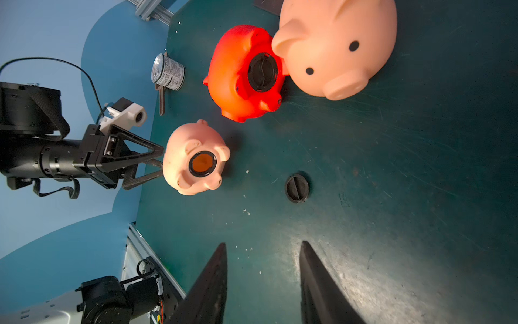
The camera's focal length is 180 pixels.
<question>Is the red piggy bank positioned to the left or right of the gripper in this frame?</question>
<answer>Left!</answer>
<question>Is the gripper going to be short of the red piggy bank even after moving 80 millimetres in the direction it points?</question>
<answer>yep</answer>
